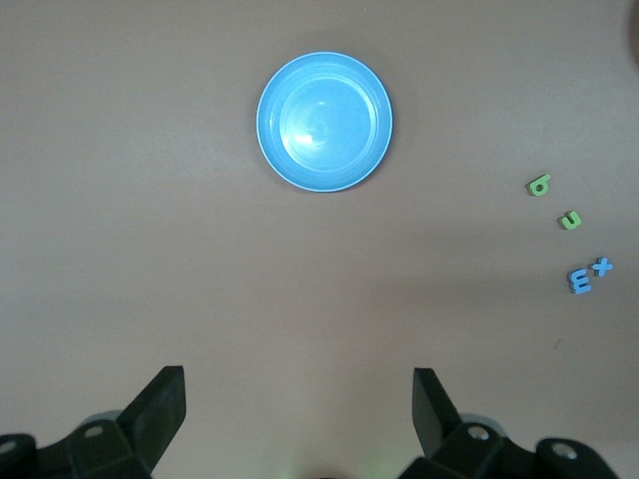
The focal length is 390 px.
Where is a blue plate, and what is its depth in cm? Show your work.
Position in the image: (324, 115)
Endpoints: (324, 52), (324, 191)
Size in pixels = 191 − 52 = 139 px
Actual size ≈ 20.0 cm
Depth = focal length × actual size ÷ size in pixels = 390 × 20.0 ÷ 139 = 56.1 cm
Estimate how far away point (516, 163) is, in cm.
58.5
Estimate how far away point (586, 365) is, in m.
0.627
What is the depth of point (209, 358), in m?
0.658
